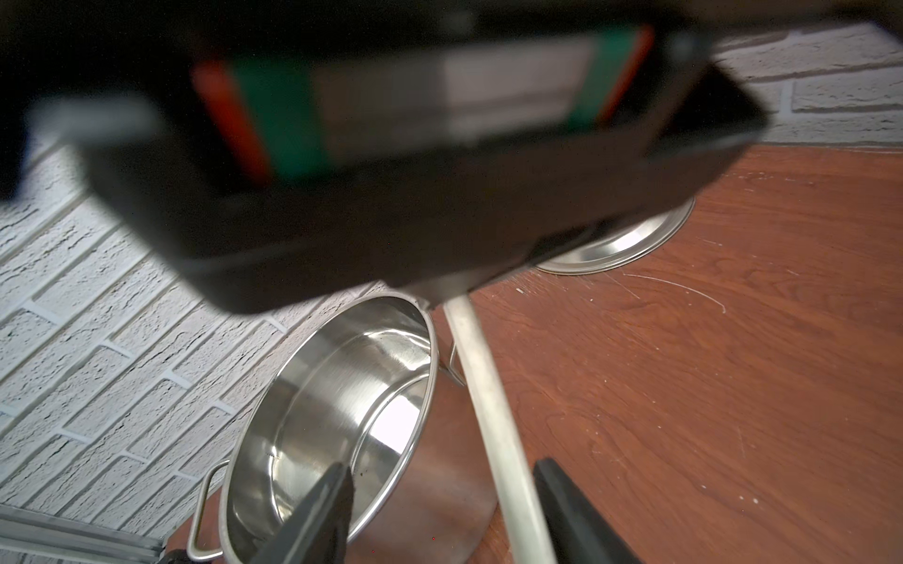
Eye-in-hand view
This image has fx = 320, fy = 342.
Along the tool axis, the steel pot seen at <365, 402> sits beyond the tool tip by 271 mm.
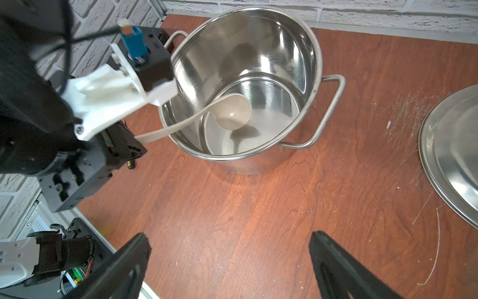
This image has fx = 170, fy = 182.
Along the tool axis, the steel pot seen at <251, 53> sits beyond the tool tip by 356 mm.
